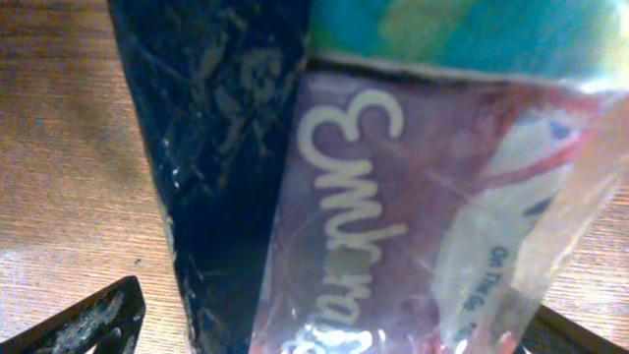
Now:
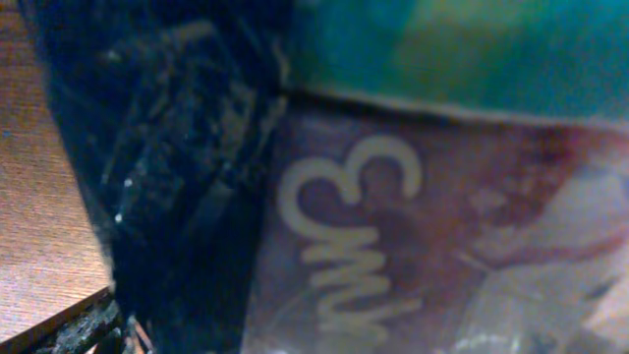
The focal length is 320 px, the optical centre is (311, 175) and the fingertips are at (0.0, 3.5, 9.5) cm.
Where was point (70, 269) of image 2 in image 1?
[90, 249]
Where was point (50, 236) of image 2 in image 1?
[73, 217]
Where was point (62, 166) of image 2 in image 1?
[87, 150]
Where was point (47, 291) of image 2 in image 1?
[68, 270]
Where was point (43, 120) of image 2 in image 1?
[72, 107]
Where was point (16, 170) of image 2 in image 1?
[44, 154]
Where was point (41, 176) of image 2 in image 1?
[67, 160]
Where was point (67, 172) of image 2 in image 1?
[91, 156]
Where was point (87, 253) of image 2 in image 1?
[107, 233]
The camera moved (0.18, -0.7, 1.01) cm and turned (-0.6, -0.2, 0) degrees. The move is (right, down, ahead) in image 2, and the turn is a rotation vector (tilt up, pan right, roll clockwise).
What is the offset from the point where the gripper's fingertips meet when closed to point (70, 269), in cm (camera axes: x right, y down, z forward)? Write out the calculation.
In image 1: (90, 249)
Lens distortion: small
With the camera's turn undone = (90, 249) rotated by (0.6, 0.2, 0) degrees = (92, 245)
Disparity in y = 245 - 269 = -24 px
Pixels from centre = 245 - 175 = 70 px
Depth = (focal length × move down - pixels from centre × move ahead) / disparity = (320 × (-0.7) - 70 × 1.01) / (-24) = (-224 - 70.7) / (-24) = -294.7 / (-24) = 12.3 cm
Right of the camera ≈ -9.4 cm
Down from the camera ≈ 3.7 cm
From the fingertips = (right, down, depth) - fingertips = (-9.4, 3.7, 12.3) - (0.0, 3.5, 9.5) = (-9.4, 0.2, 2.8) cm
Between the fingers? no
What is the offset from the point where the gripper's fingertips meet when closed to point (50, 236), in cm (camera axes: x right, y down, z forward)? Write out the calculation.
In image 1: (73, 217)
Lens distortion: small
With the camera's turn undone = (73, 217) rotated by (0.6, 0.2, 0) degrees = (75, 213)
Disparity in x = 75 - 50 = 25 px
Pixels from centre = 75 - 311 = -236 px
Depth = (focal length × move right - pixels from centre × move ahead) / disparity = (320 × 0.18 - (-236) × 1.01) / 25 = (57.6 - (-238.36)) / 25 = 295.96 / 25 = 11.8 cm
Right of the camera ≈ -9.8 cm
Down from the camera ≈ 2.3 cm
From the fingertips = (right, down, depth) - fingertips = (-9.8, 2.3, 11.8) - (0.0, 3.5, 9.5) = (-9.8, -1.2, 2.3) cm
Between the fingers? no
